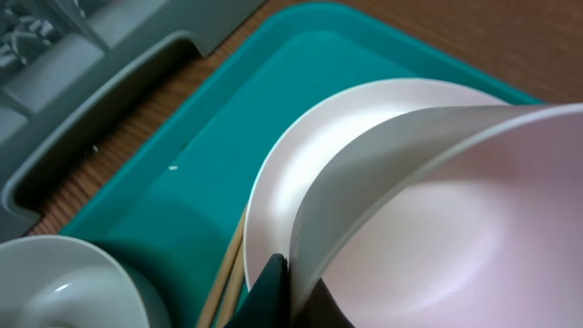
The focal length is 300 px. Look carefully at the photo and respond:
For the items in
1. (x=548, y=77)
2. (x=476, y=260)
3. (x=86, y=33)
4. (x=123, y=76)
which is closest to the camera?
(x=476, y=260)

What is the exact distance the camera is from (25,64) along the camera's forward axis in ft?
0.50

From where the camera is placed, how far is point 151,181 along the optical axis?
0.636 ft

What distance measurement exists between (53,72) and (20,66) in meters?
0.01

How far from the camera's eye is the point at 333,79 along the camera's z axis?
0.21m

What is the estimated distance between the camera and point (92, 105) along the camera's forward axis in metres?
0.18

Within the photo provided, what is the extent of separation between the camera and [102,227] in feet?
0.60

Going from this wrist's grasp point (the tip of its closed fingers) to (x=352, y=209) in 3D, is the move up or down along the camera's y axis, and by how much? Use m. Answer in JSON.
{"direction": "up", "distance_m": 0.025}

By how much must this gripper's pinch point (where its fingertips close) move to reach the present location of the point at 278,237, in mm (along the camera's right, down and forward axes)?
(-6, 6, 68)

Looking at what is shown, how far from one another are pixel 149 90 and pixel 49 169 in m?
0.08

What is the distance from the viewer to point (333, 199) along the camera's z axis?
79 millimetres

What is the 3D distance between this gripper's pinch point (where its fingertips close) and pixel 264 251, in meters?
0.07

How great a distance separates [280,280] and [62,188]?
196 millimetres

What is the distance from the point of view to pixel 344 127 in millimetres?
182

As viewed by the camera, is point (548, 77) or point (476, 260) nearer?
point (476, 260)

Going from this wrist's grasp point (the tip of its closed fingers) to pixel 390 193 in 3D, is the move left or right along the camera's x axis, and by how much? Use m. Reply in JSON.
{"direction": "right", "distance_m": 0.020}

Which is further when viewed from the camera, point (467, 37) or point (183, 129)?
point (467, 37)

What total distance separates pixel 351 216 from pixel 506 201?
8.1cm

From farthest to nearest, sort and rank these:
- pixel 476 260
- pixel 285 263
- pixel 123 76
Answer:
pixel 123 76, pixel 476 260, pixel 285 263

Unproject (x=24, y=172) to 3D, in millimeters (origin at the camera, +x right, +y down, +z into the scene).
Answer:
(-152, 6, 168)

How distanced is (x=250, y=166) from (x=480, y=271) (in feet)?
0.44

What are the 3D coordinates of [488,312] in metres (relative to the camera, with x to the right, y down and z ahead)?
(0.077, 0.058, 0.113)

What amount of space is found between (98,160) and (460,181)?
21.9 cm

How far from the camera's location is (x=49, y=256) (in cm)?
14.9

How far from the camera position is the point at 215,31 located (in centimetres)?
22.4

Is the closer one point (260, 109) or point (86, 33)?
point (86, 33)

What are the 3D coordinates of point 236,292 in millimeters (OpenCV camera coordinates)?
(-29, 72, 163)
